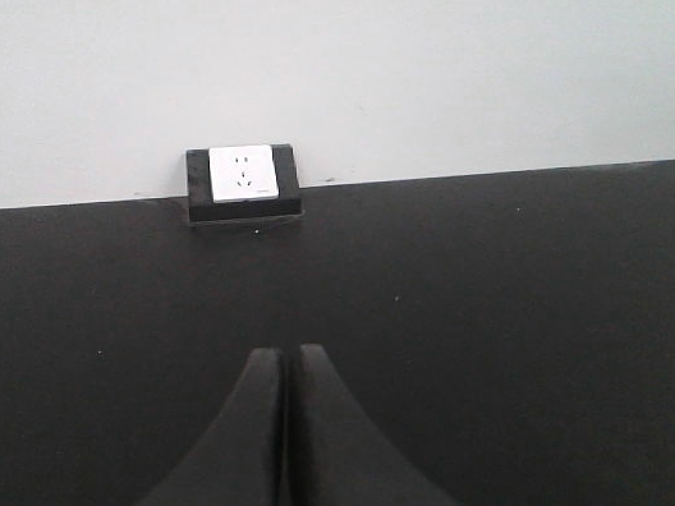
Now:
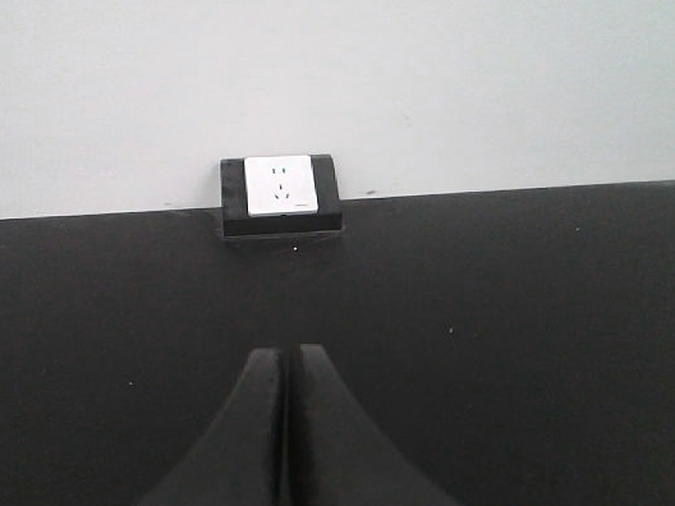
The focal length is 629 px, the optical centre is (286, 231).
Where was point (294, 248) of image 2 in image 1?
[256, 232]
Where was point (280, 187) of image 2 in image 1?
[243, 175]
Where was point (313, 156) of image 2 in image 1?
[274, 146]
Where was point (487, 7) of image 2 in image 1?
[432, 4]
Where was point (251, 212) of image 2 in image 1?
[215, 199]
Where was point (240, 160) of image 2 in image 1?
[205, 150]
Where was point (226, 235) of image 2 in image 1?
[192, 221]
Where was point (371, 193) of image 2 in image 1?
[330, 181]
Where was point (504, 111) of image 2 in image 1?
[451, 102]
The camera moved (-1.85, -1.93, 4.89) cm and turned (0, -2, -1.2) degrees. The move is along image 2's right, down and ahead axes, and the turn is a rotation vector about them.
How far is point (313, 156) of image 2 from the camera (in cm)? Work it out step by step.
Match in image 1: (274, 146)
Lens distortion: small
Corrected for the turn = (274, 146) rotated by (0, 2, 1.2) degrees = (298, 146)
Parallax in x = 298 − 313 = -15 px
Pixels from centre = 298 − 286 = 12 px
Depth = (focal length × move right − pixels from centre × move ahead) ÷ parallax = (629 × (-1.85) − 12 × 4.89) ÷ (-15) = (-1163.65 − 58.68) ÷ (-15) = -1222.33 ÷ (-15) = 81.5 cm
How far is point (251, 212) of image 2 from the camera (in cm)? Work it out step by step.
Match in image 1: (215, 199)
Lens distortion: small
Corrected for the turn = (215, 199) rotated by (0, 2, 1.2) degrees = (238, 198)
Parallax in y = 198 − 212 = -14 px
Pixels from centre = 198 − 231 = -33 px
Depth = (focal length × move down − pixels from centre × move ahead) ÷ parallax = (629 × (-1.93) − (-33) × 4.89) ÷ (-14) = (-1213.97 − (-161.37)) ÷ (-14) = -1052.6 ÷ (-14) = 75.2 cm
